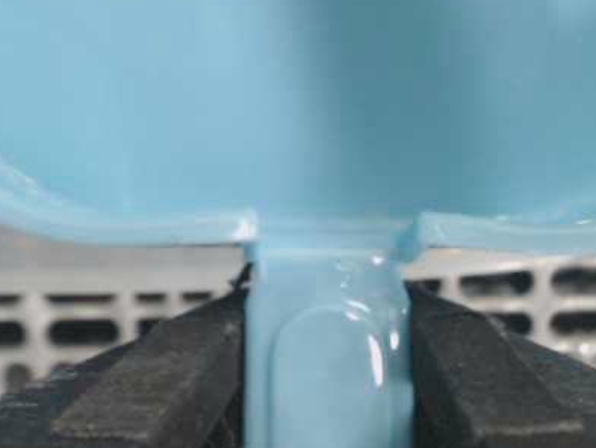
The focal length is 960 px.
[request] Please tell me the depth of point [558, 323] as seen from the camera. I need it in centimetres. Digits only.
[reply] 30.5
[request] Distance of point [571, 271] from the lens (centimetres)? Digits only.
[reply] 30.2
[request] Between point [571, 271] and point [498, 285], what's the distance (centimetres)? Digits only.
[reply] 2.4
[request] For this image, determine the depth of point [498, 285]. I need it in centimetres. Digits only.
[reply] 30.1
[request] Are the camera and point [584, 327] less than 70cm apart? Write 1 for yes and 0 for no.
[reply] 1
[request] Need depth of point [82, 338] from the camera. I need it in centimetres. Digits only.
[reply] 29.8
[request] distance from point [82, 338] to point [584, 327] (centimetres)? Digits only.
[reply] 15.8
